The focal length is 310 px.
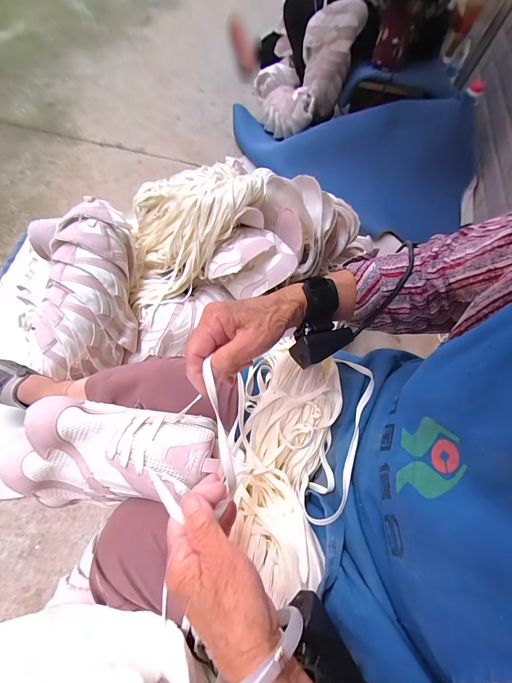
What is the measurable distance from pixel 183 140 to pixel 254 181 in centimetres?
85.1

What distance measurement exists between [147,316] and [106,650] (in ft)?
1.843

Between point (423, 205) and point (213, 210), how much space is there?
1.411 meters

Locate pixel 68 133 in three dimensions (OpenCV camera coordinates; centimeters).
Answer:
(-80.9, -89.5, 131.5)

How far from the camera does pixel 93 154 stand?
4.036 feet

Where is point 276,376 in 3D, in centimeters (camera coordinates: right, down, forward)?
(2.7, 4.5, 39.9)

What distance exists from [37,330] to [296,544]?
62.3 centimetres

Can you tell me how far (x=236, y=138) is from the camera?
1386 mm

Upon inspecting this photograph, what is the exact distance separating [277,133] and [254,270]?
1.109m

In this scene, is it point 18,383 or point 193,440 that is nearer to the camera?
point 193,440

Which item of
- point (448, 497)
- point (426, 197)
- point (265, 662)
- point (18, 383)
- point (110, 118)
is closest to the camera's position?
point (265, 662)

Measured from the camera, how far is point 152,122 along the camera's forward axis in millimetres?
1415

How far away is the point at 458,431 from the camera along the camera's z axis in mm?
231

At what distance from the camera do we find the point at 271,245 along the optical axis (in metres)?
0.646

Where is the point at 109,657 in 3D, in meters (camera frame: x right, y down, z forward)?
(-0.148, 0.319, 0.309)

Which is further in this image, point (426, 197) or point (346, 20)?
point (426, 197)

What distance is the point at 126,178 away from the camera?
1159mm

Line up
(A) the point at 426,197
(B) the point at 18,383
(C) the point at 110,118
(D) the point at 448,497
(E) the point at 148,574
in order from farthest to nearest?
(A) the point at 426,197, (C) the point at 110,118, (B) the point at 18,383, (E) the point at 148,574, (D) the point at 448,497

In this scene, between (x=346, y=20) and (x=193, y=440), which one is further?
(x=346, y=20)

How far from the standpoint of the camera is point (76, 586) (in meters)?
0.445

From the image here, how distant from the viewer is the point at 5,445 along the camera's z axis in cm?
65.6

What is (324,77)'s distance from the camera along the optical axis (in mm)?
1197

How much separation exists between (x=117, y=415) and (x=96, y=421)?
0.034 m
